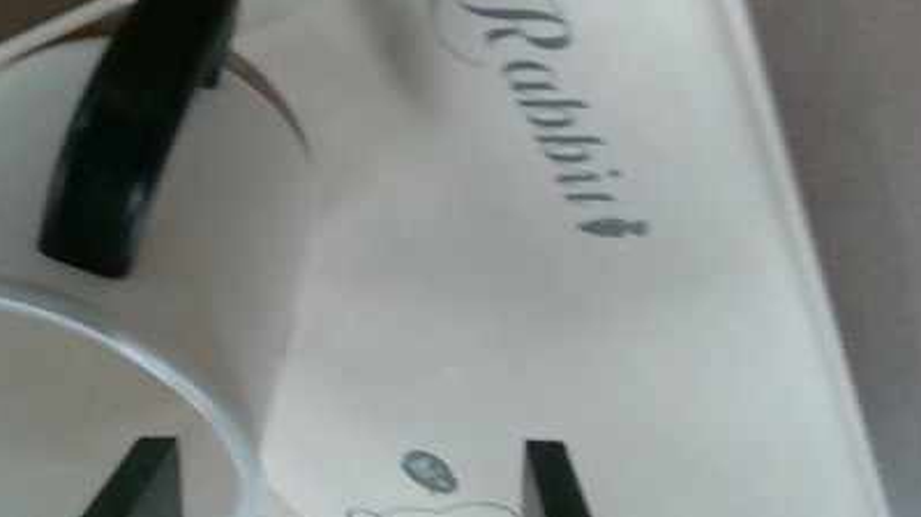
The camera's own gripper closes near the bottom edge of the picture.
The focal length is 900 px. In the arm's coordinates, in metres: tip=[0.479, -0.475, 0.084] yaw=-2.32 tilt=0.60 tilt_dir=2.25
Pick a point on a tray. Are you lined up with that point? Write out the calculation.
Tray: at (582, 301)
Going straight down, the gripper lands at: (395, 198)
Error right in the image ≈ 0.052 m
Error up in the image ≈ -0.035 m
Image right, in the arm's axes = (cos(yaw), sin(yaw)) = (cos(-2.32), sin(-2.32)) = (-0.681, -0.732)
Image up, in the arm's axes = (-sin(yaw), cos(yaw)) = (0.732, -0.681)
Move = error right · image right + error up · image up = 0.052 · (-0.681, -0.732) + (-0.035) · (0.732, -0.681) = (-0.061, -0.014) m
New position = tip + move = (0.479, -0.475) + (-0.061, -0.014) = (0.418, -0.489) m
Length of the move = √((-0.061)² + (-0.014)²) = 0.063 m
Lined up (within 0.02 m)? 0.063 ≥ 0.02, so no
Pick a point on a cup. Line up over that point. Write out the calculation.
Cup: at (8, 349)
Going straight down, the gripper lands at: (395, 198)
Error right in the image ≈ -0.087 m
Error up in the image ≈ -0.012 m
Image right, in the arm's axes = (cos(yaw), sin(yaw)) = (cos(-2.32), sin(-2.32)) = (-0.681, -0.732)
Image up, in the arm's axes = (-sin(yaw), cos(yaw)) = (0.732, -0.681)
Move = error right · image right + error up · image up = -0.087 · (-0.681, -0.732) + (-0.012) · (0.732, -0.681) = (0.050, 0.072) m
New position = tip + move = (0.479, -0.475) + (0.050, 0.072) = (0.529, -0.403) m
Length of the move = √(0.050² + 0.072²) = 0.088 m
Lined up already (within 0.02 m)? 0.088 ≥ 0.02, so no
